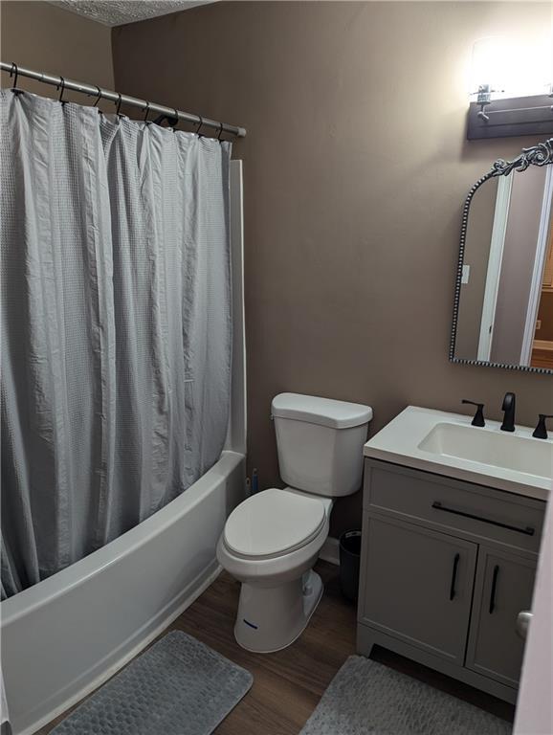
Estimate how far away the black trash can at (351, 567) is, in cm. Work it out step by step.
Edge pixels: (352, 530), (349, 601)
Actual size ≈ 31.0 cm
Size in pixels = √((352 - 349)² + (601 - 530)²) = 71 px
Focal length ≈ 510 px
Depth = focal length × actual size / size in pixels = 510 × 31.0 / 71 = 222.7 cm
